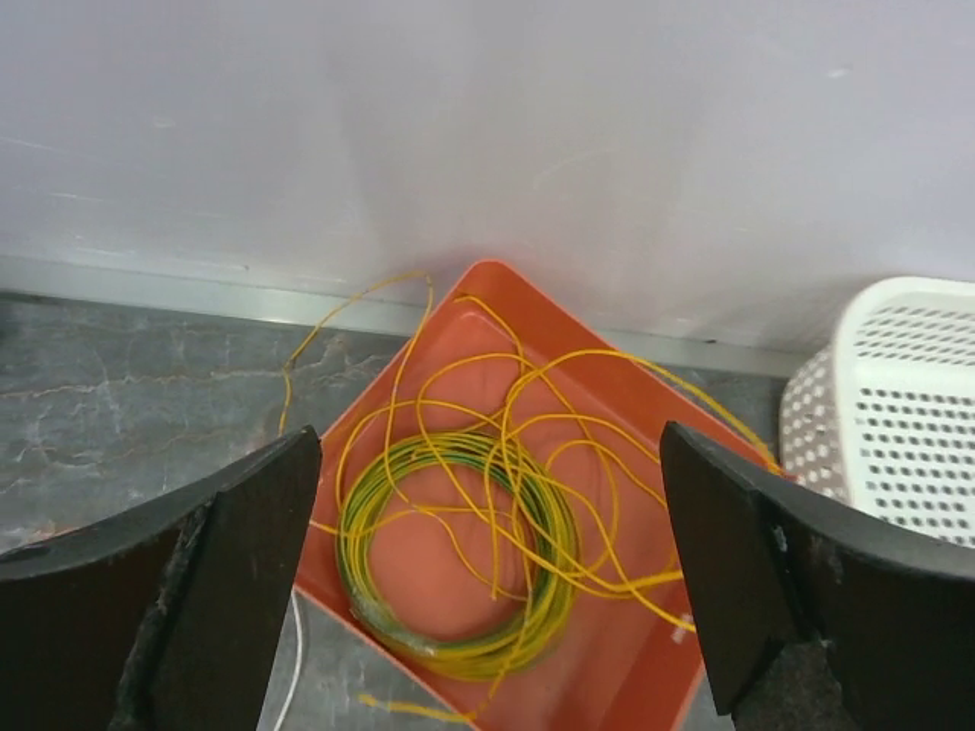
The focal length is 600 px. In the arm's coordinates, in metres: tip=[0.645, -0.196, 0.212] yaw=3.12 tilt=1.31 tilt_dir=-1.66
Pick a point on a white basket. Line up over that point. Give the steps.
White basket: pixel (878, 411)
Spot straight below the gripper: (417, 542)
Offset right in the image ≈ 0.303 m
Offset up in the image ≈ 0.091 m
Image right, in the arm's axes = (cos(yaw), sin(yaw)) = (cos(3.12), sin(3.12)) = (-1.000, 0.022)
Image up, in the arm's axes = (-sin(yaw), cos(yaw)) = (-0.022, -1.000)
Move = offset right × image right + offset up × image up = 0.303 × (-1.000, 0.022) + 0.091 × (-0.022, -1.000) = (-0.305, -0.084) m
Target = tip + move = (0.645, -0.196) + (-0.305, -0.084) = (0.340, -0.280) m
Distance to move = √((-0.305)² + (-0.084)²) = 0.316 m
Already lined up (within 0.02 m)? 0.316 ≥ 0.02, so no
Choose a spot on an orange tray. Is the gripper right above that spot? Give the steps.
Orange tray: pixel (620, 670)
Spot straight below the gripper: (417, 542)
Offset right in the image ≈ 0.107 m
Offset up in the image ≈ -0.062 m
Image right, in the arm's axes = (cos(yaw), sin(yaw)) = (cos(3.12), sin(3.12)) = (-1.000, 0.022)
Image up, in the arm's axes = (-sin(yaw), cos(yaw)) = (-0.022, -1.000)
Move = offset right × image right + offset up × image up = 0.107 × (-1.000, 0.022) + (-0.062) × (-0.022, -1.000) = (-0.106, 0.064) m
Target = tip + move = (0.645, -0.196) + (-0.106, 0.064) = (0.539, -0.132) m
Distance to move = √((-0.106)² + 0.064²) = 0.124 m
Lined up (within 0.02 m)? 0.124 ≥ 0.02, so no
